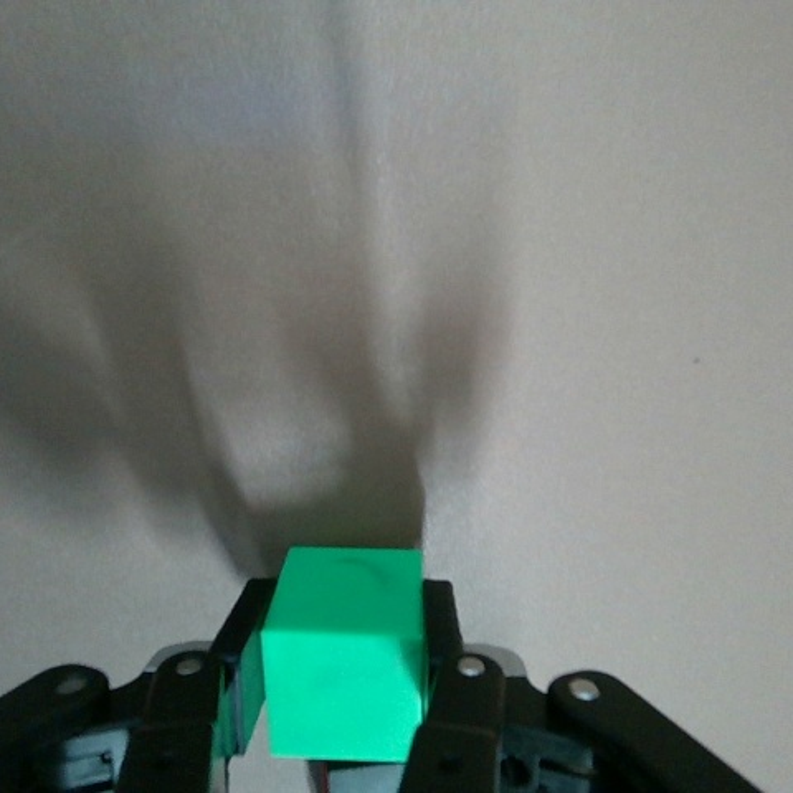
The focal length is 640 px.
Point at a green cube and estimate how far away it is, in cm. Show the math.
Location: (347, 674)
Edge pixels: (343, 549), (343, 760)
Apparent size = 760 - 549 = 211 px
Physical size ~ 4.7 cm
Depth = focal length * physical size / apparent size = 640 * 4.7 / 211 = 14.3 cm
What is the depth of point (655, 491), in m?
0.180
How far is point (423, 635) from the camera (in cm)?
13.6
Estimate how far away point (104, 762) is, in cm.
10.5
